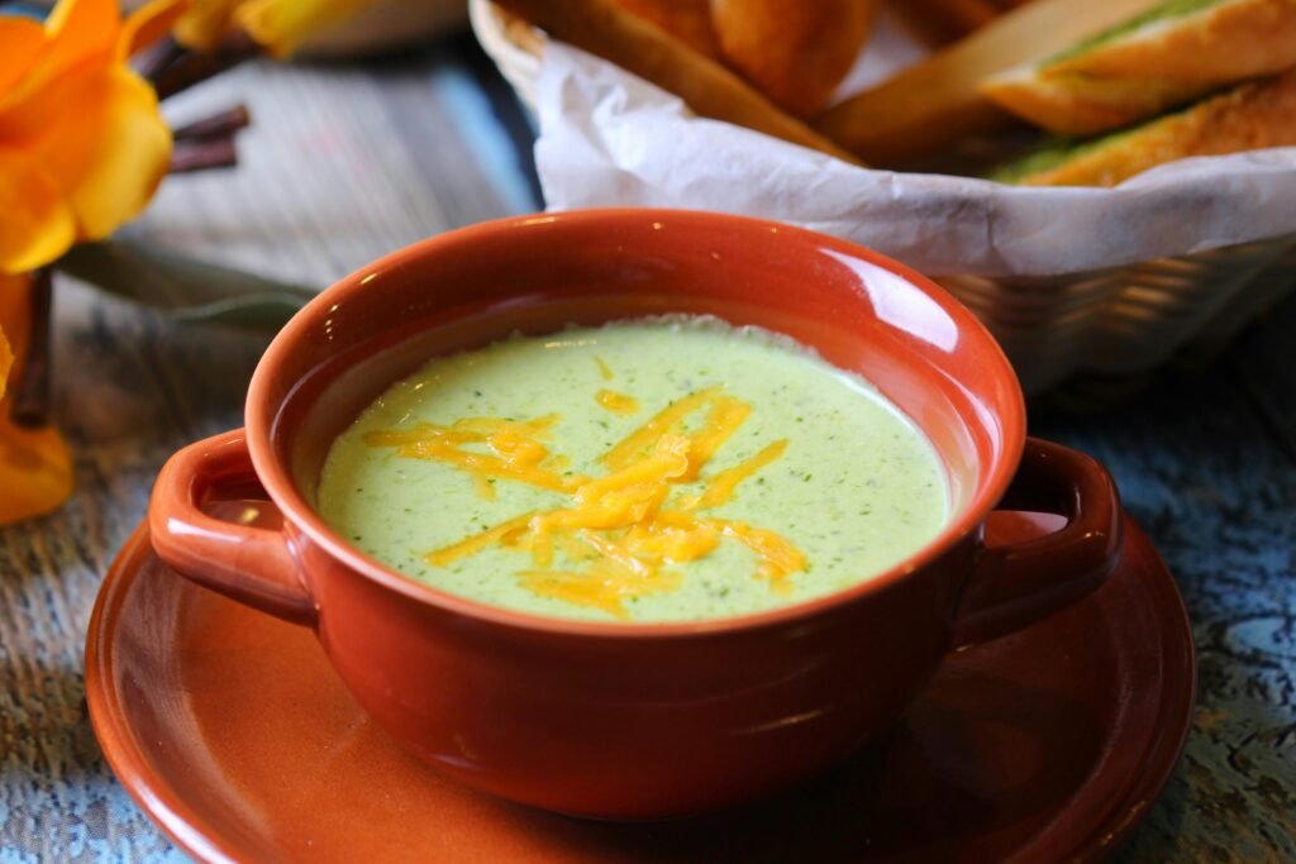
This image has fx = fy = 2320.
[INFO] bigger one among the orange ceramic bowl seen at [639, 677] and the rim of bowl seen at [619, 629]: The orange ceramic bowl
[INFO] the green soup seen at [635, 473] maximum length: 11 cm
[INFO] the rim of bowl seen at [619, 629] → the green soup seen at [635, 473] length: 6 cm
